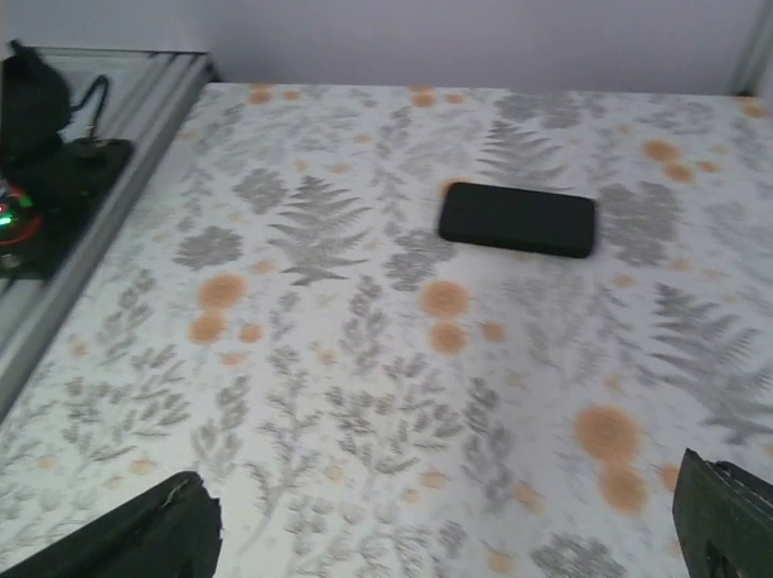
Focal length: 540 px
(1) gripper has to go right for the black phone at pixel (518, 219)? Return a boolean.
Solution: true
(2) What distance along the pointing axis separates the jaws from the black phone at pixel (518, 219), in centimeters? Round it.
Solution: 43 cm
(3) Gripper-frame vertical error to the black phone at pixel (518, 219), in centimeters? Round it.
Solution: down by 7 cm
